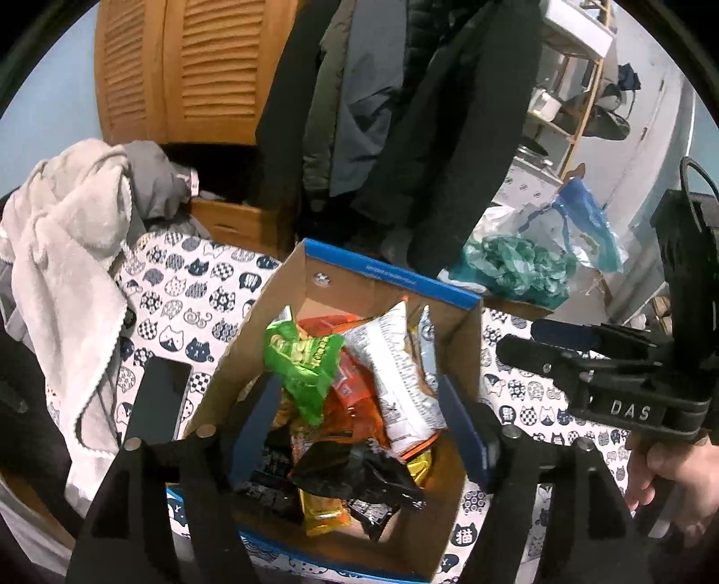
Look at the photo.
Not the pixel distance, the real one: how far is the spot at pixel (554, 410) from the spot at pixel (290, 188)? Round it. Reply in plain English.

Looks like 70 cm.

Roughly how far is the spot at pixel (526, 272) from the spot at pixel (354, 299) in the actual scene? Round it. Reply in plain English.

Just about 37 cm.

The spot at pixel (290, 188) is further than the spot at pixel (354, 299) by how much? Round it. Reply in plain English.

Depth difference is 19 cm.

